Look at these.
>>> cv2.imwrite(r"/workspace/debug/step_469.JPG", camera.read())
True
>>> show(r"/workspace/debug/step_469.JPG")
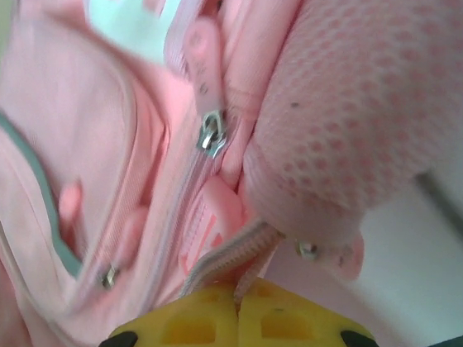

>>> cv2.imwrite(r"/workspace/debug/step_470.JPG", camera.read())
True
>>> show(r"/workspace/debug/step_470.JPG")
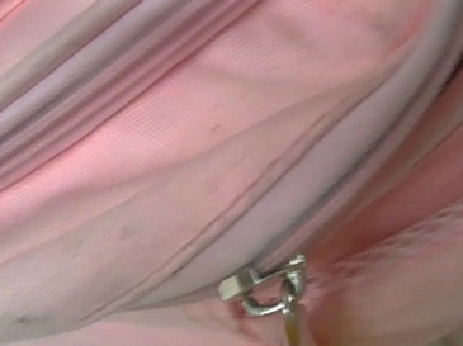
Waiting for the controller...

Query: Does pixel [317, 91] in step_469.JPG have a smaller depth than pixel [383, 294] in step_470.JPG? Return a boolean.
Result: true
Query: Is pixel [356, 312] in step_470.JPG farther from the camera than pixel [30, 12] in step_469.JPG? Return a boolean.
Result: false
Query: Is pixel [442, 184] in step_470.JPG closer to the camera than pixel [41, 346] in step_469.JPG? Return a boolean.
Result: true
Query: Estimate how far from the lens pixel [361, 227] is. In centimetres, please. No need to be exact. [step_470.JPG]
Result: 12
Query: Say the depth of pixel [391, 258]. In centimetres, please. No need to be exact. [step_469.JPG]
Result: 12
